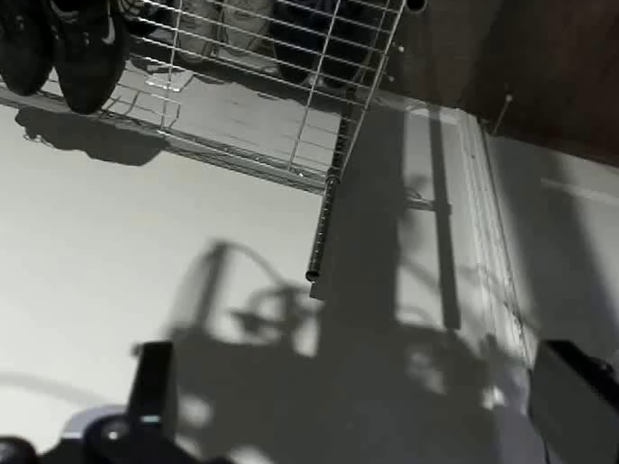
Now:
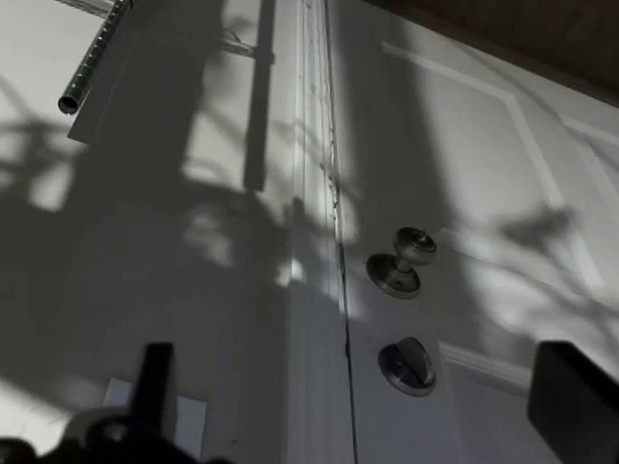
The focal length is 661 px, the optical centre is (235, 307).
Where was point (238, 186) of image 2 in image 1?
[440, 326]
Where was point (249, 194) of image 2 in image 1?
[449, 332]
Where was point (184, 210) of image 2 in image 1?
[403, 349]
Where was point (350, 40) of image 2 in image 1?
[513, 181]
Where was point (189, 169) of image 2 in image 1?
[401, 315]
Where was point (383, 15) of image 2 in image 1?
[539, 152]
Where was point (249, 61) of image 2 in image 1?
[431, 215]
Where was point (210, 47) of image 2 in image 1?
[399, 206]
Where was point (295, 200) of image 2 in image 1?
[488, 335]
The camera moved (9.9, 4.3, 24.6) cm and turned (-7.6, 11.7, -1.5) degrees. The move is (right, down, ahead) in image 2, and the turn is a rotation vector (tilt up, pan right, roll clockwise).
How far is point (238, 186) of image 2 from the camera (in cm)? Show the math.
Match in image 1: (440, 326)
Lens distortion: small
With the camera's turn undone = (440, 326) rotated by (7.6, -11.7, 1.5) degrees = (300, 242)
Parallax in x = 300 − 238 = 62 px
Pixels from centre = 300 − 235 = 65 px
Depth = (focal length × move right − pixels from centre × move ahead) / parallax = (661 × 9.9 − 65 × 24.6) / 62 = (6543.9 − 1599) / 62 = 4944.9 / 62 = 79.8 cm
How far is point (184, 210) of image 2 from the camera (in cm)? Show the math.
Match in image 1: (403, 349)
Lens distortion: small
With the camera's turn undone = (403, 349) rotated by (7.6, -11.7, 1.5) degrees = (264, 263)
Parallax in x = 264 − 184 = 80 px
Pixels from centre = 264 − 235 = 29 px
Depth = (focal length × move right − pixels from centre × move ahead) / parallax = (661 × 9.9 − 29 × 24.6) / 80 = (6543.9 − 713.4) / 80 = 5830.5 / 80 = 72.9 cm
